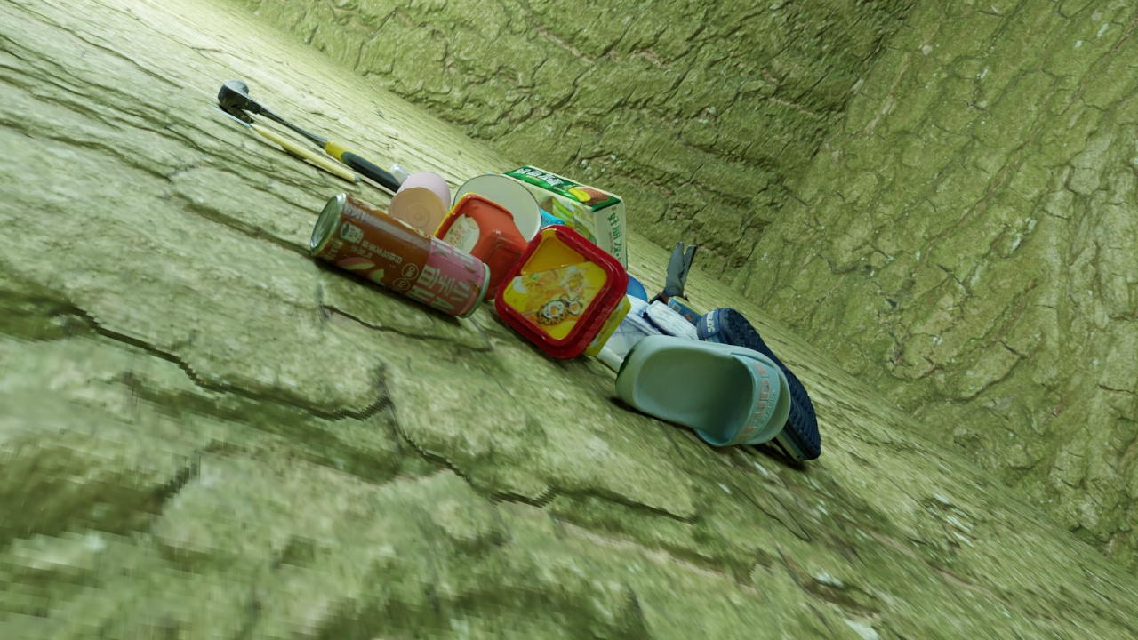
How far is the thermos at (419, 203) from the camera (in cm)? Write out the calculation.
Edges: (436, 173), (410, 225)
Real span parallel to the image plane ≈ 7.0 cm
Apparent span = √((436 − 410)² + (225 − 173)²) = 58 px
Focal length ≈ 820 px
Depth = focal length × real span / apparent span = 820 × 7.0 / 58 = 99.0 cm
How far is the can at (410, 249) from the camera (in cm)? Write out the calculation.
Edges: (318, 218), (486, 293)
Real span parallel to the image plane ≈ 15.8 cm
Apparent span = √((486 − 318)² + (293 − 218)²) = 184 px
Depth = focal length × real span / apparent span = 820 × 15.8 / 184 = 70.4 cm
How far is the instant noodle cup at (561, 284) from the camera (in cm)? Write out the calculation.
Edges: (595, 245), (527, 339)
Real span parallel to the image plane ≈ 12.1 cm
Apparent span = √((595 − 527)² + (339 − 245)²) = 116 px
Depth = focal length × real span / apparent span = 820 × 12.1 / 116 = 85.5 cm
